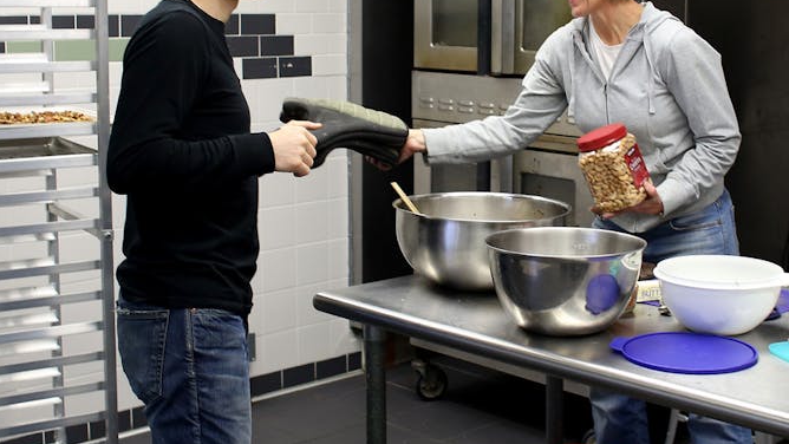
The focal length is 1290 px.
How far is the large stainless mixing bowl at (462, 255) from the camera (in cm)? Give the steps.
Edge pixels: (395, 223), (566, 223)
True size ≈ 36.0 cm
Apparent size = 566 − 395 = 171 px
Distance from the camera = focal length × true size / apparent size = 1290 × 36.0 / 171 = 271.6 cm
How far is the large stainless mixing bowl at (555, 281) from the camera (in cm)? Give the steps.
Edge pixels: (489, 262), (643, 262)
True size ≈ 27.8 cm
Apparent size = 643 − 489 = 154 px
Distance from the camera = focal length × true size / apparent size = 1290 × 27.8 / 154 = 232.9 cm
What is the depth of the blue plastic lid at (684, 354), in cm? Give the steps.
Edge pixels: (613, 351), (757, 351)
True size ≈ 25.1 cm
Apparent size = 757 − 613 = 144 px
Distance from the camera = focal length × true size / apparent size = 1290 × 25.1 / 144 = 224.9 cm
